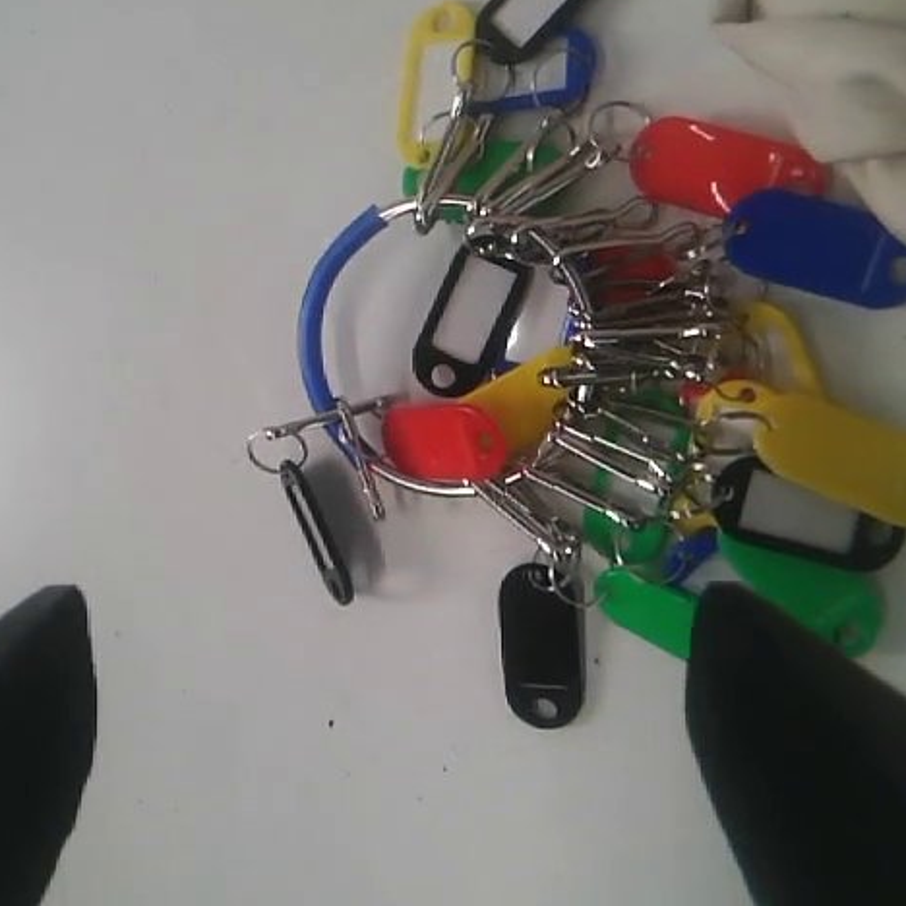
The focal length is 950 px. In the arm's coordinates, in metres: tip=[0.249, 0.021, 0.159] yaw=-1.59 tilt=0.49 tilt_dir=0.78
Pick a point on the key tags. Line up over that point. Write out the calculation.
Key tags: at (614, 405)
Going straight down, the gripper lands at: (576, 506)
Error right in the picture ~ 0.009 m
Error up in the picture ~ 0.027 m
Picture right, in the arm's axes = (cos(yaw), sin(yaw)) = (cos(-1.59), sin(-1.59)) = (-0.019, -1.000)
Picture up, in the arm's axes = (-sin(yaw), cos(yaw)) = (1.000, -0.019)
Move = error right * picture right + error up * picture up = 0.009 * (-0.019, -1.000) + 0.027 * (1.000, -0.019) = (0.027, -0.010) m
Goal = tip + move = (0.249, 0.021) + (0.027, -0.010) = (0.276, 0.011) m
Distance to move = sqrt(0.027**2 + (-0.010)**2) = 0.029 m
Already lined up (within 0.02 m)? 0.029 >= 0.02, so no
